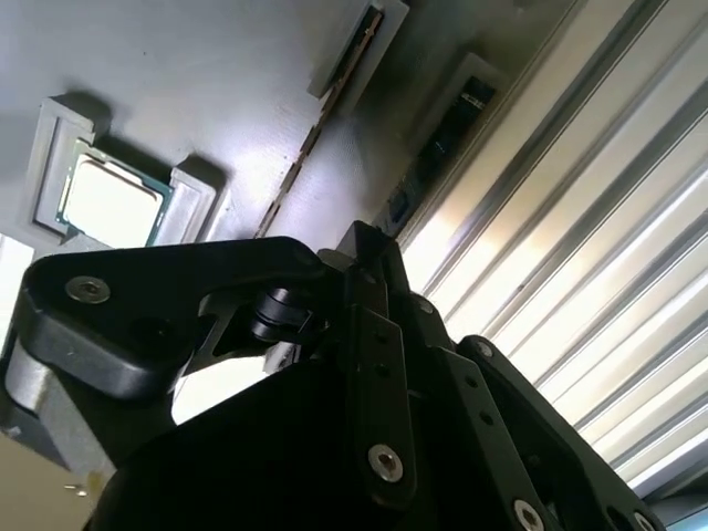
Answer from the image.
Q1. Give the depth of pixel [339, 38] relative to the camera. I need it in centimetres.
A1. 13.9

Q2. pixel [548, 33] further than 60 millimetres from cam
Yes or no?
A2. Yes.

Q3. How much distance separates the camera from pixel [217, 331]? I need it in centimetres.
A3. 9.5

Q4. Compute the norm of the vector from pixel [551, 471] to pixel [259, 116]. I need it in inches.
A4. 5.5

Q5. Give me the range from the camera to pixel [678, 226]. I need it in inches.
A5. 7.0

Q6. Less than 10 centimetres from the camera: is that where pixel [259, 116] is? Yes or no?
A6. No.

